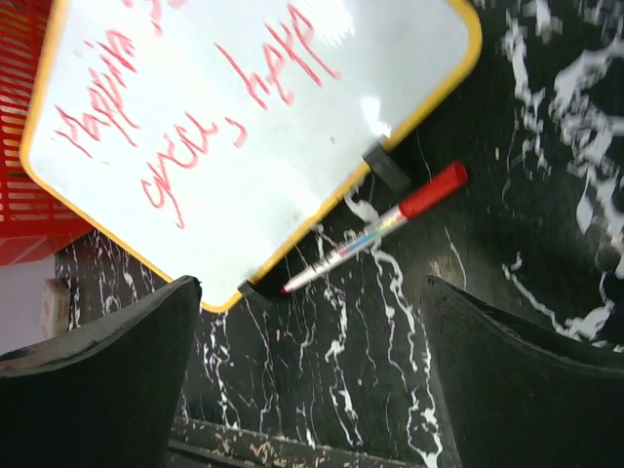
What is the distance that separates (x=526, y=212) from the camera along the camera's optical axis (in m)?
0.203

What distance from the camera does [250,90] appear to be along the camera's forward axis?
0.751ft

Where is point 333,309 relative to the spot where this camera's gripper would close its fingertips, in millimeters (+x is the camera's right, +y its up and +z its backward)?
(16, -35, -140)

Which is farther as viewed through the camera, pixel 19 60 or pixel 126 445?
pixel 19 60

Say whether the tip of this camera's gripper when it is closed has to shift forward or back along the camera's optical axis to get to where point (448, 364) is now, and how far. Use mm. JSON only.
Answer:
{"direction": "back", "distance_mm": 30}

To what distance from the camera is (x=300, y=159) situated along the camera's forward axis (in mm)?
245

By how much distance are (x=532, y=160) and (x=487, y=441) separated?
0.158 meters

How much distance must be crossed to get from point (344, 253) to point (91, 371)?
0.204 meters

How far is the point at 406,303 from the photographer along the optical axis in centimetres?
25.1

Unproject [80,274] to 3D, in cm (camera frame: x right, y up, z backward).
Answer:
(-39.7, -6.1, -63.8)

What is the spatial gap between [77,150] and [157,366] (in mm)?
242

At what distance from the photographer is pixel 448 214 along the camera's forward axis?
0.230 meters

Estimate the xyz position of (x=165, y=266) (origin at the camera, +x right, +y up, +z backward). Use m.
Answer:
(-0.130, -0.025, -0.330)

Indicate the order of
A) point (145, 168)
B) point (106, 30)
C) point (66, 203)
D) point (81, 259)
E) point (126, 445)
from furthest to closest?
1. point (81, 259)
2. point (66, 203)
3. point (145, 168)
4. point (106, 30)
5. point (126, 445)

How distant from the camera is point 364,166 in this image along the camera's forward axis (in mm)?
237

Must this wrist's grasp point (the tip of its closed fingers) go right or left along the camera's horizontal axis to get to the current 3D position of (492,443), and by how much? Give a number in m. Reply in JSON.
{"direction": "right", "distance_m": 0.044}

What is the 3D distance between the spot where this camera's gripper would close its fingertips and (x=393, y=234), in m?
0.120

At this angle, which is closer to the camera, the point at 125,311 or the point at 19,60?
the point at 125,311

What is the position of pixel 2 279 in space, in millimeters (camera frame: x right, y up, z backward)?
(-567, -75, -683)

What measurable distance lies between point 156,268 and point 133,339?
0.258 m

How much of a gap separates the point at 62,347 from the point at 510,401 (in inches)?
3.83

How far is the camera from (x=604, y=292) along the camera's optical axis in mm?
182

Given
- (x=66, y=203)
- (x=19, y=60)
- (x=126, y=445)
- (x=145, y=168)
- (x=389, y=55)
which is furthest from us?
(x=19, y=60)

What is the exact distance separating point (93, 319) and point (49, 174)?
38.1 centimetres

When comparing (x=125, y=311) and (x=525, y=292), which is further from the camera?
(x=525, y=292)

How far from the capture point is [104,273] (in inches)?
22.47

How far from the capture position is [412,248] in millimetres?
246
